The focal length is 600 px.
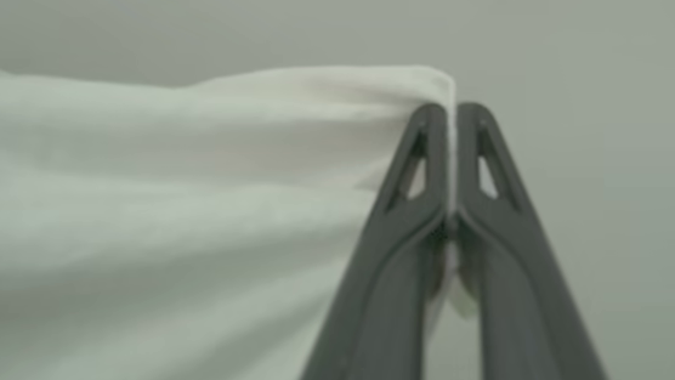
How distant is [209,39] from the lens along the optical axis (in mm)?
529

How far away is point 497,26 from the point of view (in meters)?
0.470

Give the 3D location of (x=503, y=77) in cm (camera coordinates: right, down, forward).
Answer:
(14.1, -9.6, 48.8)

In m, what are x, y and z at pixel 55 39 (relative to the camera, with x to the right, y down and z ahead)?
(-0.251, -0.137, 0.561)

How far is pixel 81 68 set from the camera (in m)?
0.567

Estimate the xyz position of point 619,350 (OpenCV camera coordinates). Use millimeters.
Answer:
(283, 163, 588)

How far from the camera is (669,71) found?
45.5cm

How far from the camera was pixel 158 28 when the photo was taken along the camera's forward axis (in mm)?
536

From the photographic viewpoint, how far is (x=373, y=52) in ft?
1.645

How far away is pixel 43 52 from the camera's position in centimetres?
56.9

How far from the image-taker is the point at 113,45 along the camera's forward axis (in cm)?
55.3

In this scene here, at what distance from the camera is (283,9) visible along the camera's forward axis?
0.503 meters
